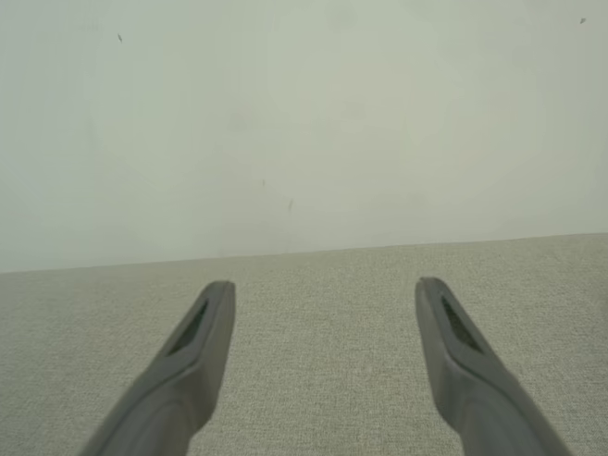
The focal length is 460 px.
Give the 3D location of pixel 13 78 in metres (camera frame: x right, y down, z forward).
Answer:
(-0.390, -0.200, 0.662)

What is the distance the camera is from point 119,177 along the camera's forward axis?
2.250 feet

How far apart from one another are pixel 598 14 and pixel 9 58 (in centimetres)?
74.5

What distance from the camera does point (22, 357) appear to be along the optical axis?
0.358 m

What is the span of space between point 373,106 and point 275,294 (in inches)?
12.35

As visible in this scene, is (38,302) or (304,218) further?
(304,218)

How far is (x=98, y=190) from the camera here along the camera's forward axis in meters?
0.697

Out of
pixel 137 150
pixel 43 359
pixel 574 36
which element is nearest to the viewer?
pixel 43 359

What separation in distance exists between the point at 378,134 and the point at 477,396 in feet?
1.843

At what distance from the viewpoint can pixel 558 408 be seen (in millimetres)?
229

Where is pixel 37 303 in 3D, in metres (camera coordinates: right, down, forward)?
(-0.255, 0.074, 0.449)

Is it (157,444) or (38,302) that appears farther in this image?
(38,302)

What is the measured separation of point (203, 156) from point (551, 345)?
513 millimetres

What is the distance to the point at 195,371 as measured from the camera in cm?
8.3

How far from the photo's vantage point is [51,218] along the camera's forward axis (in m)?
0.724

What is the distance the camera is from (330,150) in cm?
62.8

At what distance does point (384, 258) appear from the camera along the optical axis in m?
0.448

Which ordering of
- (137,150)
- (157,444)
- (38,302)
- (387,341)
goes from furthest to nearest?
(137,150) > (38,302) > (387,341) > (157,444)

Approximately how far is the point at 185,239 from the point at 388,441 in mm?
531

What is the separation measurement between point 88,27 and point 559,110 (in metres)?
0.606

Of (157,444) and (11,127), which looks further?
(11,127)

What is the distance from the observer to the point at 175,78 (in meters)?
0.629

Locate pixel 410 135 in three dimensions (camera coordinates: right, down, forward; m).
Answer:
(0.140, -0.121, 0.605)
